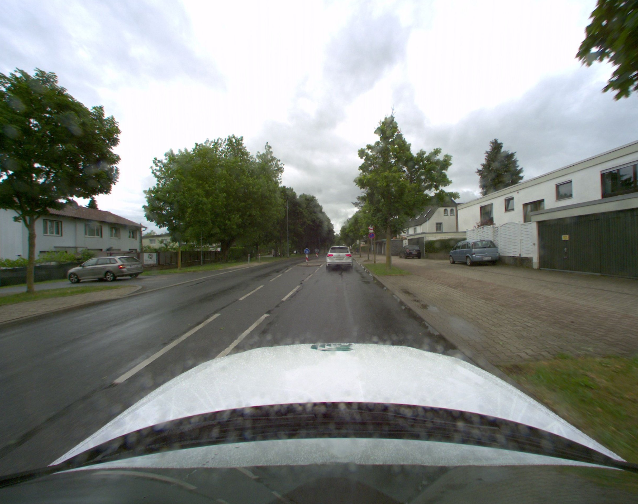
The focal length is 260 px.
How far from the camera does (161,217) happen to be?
18.6 metres

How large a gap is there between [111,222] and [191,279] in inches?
1153

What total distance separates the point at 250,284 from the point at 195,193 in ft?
44.9

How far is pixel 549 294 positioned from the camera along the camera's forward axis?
6.56 metres

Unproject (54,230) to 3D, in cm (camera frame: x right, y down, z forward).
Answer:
(-2684, -221, 2700)

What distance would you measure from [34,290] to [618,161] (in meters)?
28.5

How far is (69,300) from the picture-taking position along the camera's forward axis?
7345 millimetres

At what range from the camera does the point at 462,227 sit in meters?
32.6

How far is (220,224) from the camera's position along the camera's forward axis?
25901mm

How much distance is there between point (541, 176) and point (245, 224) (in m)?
28.1

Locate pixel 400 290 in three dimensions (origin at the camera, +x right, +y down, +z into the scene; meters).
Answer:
(2.76, 1.27, 8.51)

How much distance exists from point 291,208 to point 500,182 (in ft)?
104

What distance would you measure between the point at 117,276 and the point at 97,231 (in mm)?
23698

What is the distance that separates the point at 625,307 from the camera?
5067mm

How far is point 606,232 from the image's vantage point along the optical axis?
8911mm

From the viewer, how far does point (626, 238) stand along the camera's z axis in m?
8.29

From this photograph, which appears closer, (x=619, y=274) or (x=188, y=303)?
(x=188, y=303)

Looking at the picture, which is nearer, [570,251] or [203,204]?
[570,251]

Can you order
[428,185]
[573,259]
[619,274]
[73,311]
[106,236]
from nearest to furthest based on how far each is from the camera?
[73,311], [619,274], [573,259], [428,185], [106,236]

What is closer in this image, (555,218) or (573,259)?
(573,259)

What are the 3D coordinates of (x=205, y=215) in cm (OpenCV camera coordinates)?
(-913, -294, 2105)

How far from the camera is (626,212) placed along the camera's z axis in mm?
8257

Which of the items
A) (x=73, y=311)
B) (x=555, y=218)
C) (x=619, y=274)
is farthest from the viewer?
(x=555, y=218)
